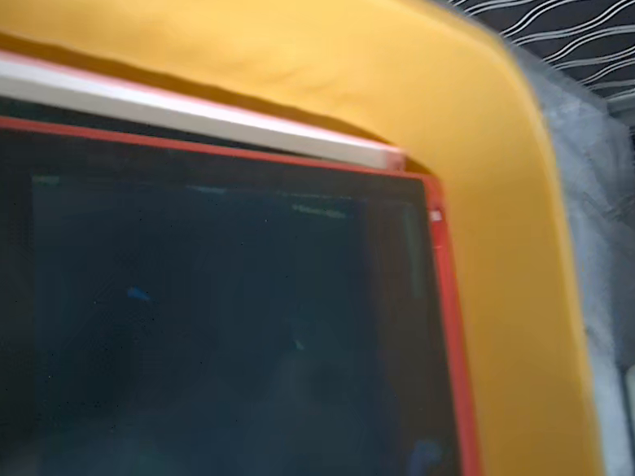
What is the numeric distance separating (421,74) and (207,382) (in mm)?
168

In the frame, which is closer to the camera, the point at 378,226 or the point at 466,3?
the point at 378,226

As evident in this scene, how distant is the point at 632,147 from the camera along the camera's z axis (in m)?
0.698

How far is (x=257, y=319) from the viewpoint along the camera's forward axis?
0.597 feet

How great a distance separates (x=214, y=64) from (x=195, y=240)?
0.204ft

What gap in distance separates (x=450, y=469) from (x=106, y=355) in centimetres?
19.2

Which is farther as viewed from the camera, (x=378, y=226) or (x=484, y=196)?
(x=484, y=196)

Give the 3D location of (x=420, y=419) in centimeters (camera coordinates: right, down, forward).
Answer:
(3.7, 7.0, 26.4)

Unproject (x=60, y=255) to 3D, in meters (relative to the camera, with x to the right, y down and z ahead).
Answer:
(-0.062, 0.005, 0.123)

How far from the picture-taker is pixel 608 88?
63.8cm

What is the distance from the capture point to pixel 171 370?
0.494 ft

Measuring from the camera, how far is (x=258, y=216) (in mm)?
188

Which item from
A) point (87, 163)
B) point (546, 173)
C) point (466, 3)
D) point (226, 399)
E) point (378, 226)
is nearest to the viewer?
point (87, 163)

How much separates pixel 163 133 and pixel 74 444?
90 millimetres

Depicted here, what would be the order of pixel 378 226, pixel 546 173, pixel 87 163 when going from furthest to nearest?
pixel 546 173
pixel 378 226
pixel 87 163

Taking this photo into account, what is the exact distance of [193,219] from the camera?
162 mm

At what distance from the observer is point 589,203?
57.2 centimetres

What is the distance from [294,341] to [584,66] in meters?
0.487

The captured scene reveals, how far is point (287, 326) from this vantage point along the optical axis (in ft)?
0.638

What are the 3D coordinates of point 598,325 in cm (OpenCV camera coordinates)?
(20.6, 6.1, 54.1)

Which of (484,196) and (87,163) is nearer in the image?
(87,163)

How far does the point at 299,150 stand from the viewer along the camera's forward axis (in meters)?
0.231

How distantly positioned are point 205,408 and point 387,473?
10.2 cm
